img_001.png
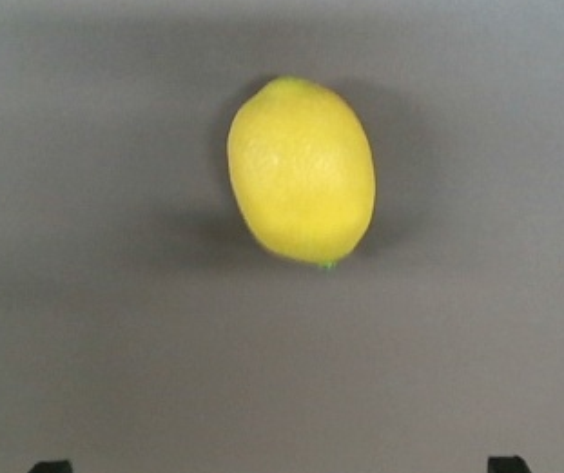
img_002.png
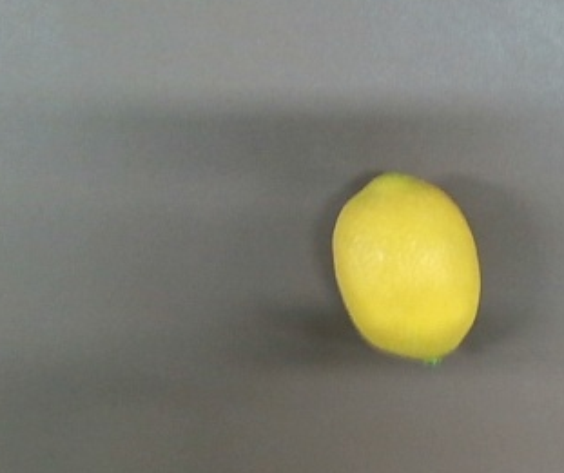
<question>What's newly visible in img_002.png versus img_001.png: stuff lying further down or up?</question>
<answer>up</answer>
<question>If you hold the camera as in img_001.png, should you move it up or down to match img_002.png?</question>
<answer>up</answer>
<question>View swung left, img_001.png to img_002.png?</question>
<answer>yes</answer>
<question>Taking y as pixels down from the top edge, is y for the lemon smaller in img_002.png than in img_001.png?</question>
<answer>no</answer>
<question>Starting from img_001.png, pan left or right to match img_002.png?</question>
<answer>left</answer>
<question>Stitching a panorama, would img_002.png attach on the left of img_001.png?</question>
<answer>yes</answer>
